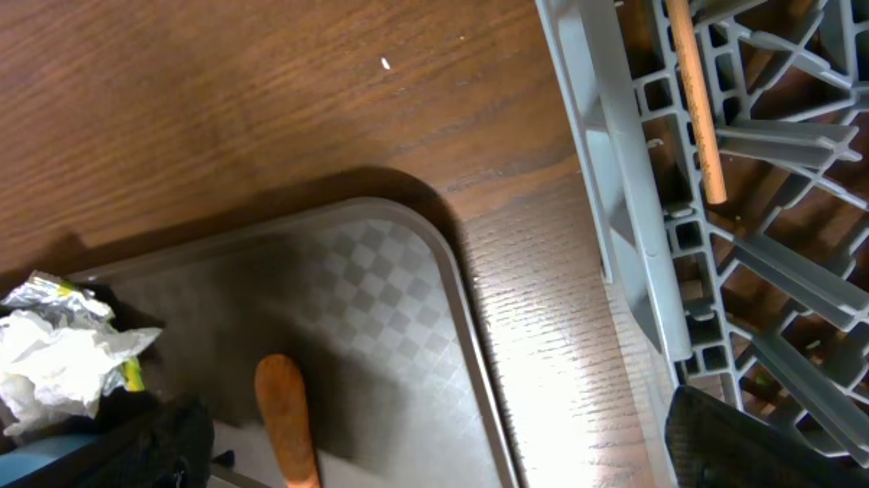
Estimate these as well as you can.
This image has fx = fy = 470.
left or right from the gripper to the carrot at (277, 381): Left
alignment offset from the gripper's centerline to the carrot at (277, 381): Left: 9 centimetres; down: 11 centimetres
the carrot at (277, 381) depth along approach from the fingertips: 15 centimetres
